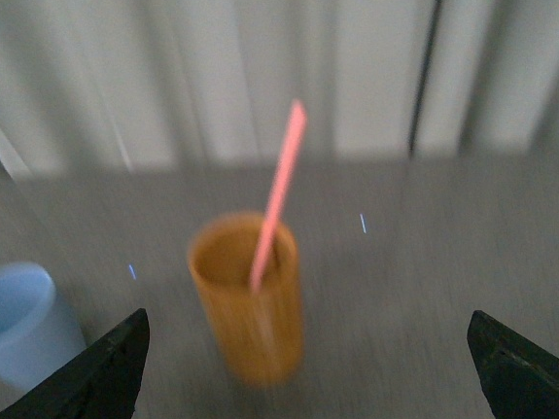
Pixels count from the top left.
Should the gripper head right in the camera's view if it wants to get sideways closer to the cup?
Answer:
no
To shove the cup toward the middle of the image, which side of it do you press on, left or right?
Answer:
left
